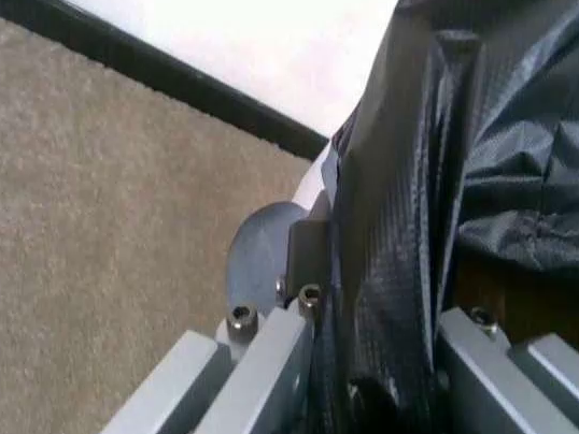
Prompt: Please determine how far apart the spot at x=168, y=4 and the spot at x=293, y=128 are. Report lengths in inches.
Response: 8.9 in

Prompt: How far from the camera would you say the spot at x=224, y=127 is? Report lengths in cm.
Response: 52.4 cm

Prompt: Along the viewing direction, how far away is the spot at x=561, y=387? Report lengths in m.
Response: 0.066 m

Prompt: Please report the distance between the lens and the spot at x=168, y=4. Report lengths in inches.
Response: 15.1 in

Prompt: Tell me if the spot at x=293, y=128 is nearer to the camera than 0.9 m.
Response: yes

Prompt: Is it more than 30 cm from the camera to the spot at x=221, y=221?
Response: yes

